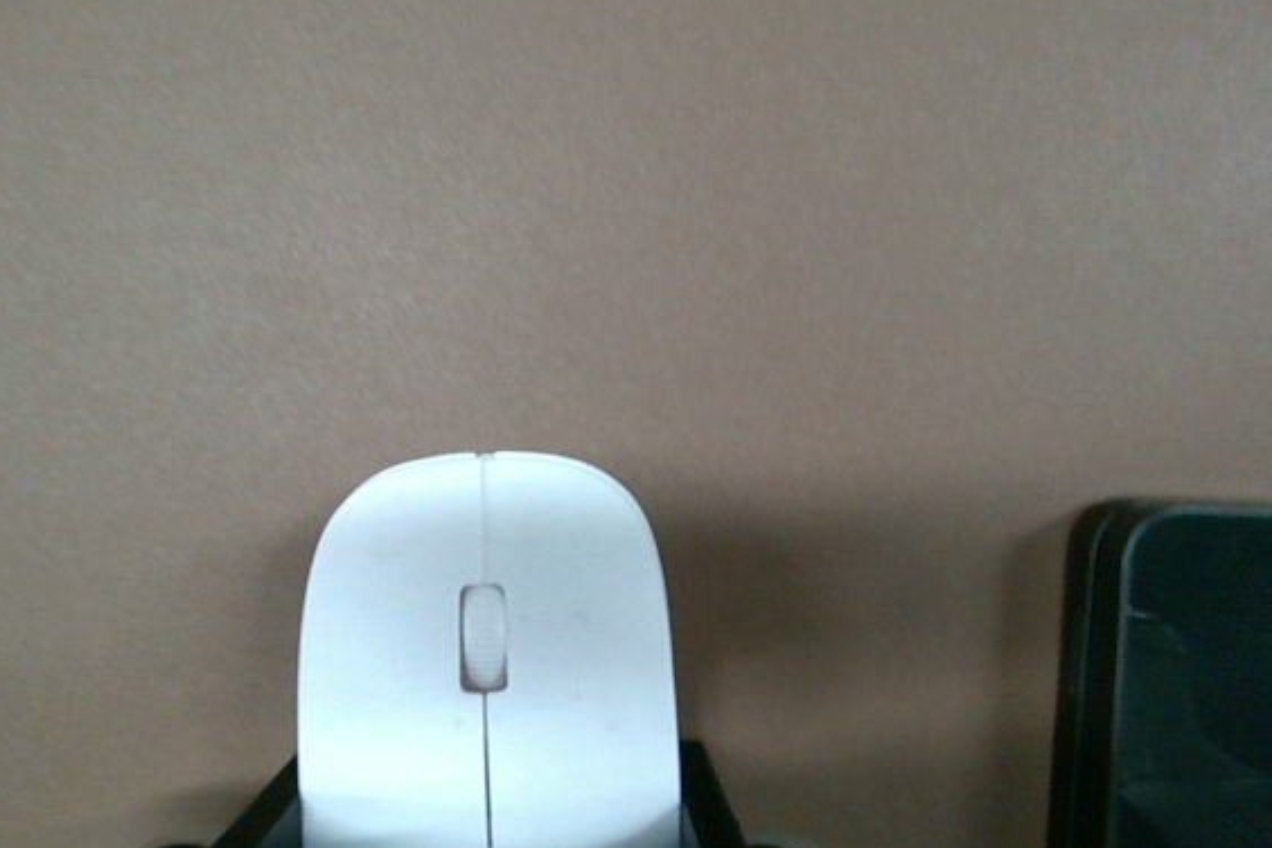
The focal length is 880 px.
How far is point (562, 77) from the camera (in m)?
0.144
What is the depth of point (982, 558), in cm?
14.9
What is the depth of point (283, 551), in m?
0.147
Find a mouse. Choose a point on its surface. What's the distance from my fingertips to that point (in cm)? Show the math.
Where the fingertips would meet: pixel (502, 782), depth ~ 16.4 cm
Mouse: pixel (492, 740), depth ~ 13.1 cm
Ahead = object depth - fingertip depth = 13.1 - 16.4 = -3.3 cm
Right of the fingertips ~ 0.1 cm
Down from the fingertips ~ -1.9 cm
Straight-line distance = sqrt(ahead**2 + right**2 + down**2) = sqrt((-3.3)**2 + 0.1**2 + (-1.9)**2) = 3.8 cm
